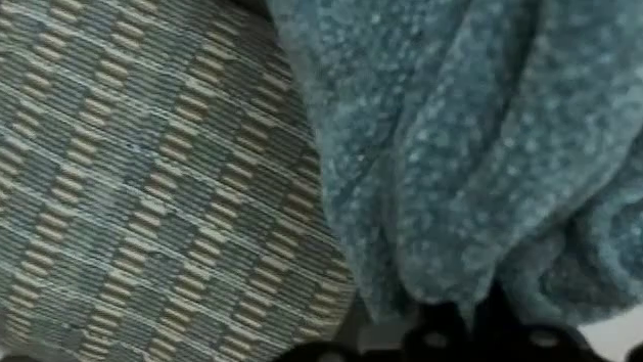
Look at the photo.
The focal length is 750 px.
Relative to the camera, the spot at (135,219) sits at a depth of 58.5 centimeters.
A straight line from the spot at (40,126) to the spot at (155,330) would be 18.6 centimeters long.
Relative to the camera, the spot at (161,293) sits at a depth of 60.0 centimeters.
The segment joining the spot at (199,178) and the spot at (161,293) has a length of 10.2 centimeters.
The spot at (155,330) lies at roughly 60.8 centimeters from the camera.
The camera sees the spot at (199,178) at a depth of 58.0 centimeters.
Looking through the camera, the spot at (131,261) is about 59.3 centimeters away.
